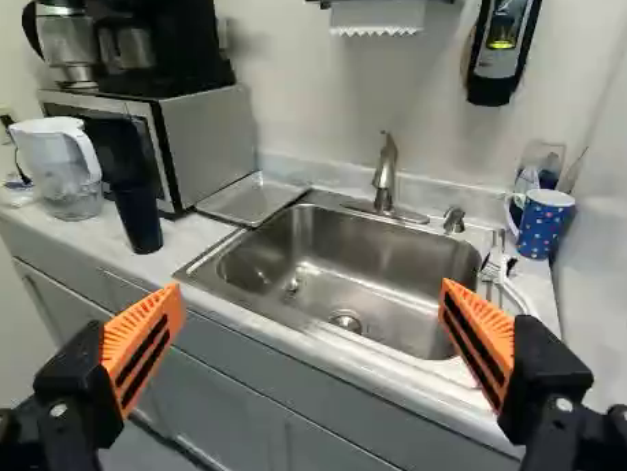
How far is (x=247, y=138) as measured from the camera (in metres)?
1.058

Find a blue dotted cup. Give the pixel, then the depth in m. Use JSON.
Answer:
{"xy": [542, 222], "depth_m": 0.686}

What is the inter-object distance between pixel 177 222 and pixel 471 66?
2.628ft

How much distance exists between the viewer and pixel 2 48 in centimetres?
87.6

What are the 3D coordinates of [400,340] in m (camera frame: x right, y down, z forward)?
(0.207, 0.249, 0.799)

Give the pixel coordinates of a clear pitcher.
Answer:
(63, 167)

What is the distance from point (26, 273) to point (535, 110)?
5.020 feet

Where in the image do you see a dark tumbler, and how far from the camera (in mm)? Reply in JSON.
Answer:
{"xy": [140, 217], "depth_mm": 698}

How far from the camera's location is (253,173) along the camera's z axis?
44.17 inches

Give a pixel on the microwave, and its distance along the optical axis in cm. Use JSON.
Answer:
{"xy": [195, 140], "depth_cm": 85.9}

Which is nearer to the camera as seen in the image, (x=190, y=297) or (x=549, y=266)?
(x=190, y=297)

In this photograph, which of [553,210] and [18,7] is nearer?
[553,210]

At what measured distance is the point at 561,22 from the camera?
24.92 inches

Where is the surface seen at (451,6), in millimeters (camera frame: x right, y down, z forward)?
(310, -516, 703)

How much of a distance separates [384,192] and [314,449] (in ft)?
1.980

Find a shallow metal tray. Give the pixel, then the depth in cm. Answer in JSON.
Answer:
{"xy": [251, 199], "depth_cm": 97.6}

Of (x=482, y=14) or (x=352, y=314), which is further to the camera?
(x=352, y=314)

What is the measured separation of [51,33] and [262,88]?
1.865 ft

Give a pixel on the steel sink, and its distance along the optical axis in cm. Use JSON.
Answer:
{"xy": [337, 262], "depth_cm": 97.7}

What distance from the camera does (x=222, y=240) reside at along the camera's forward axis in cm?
80.5

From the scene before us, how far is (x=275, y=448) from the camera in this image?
2.484ft

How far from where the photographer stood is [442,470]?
52.2 cm

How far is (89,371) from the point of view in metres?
0.113
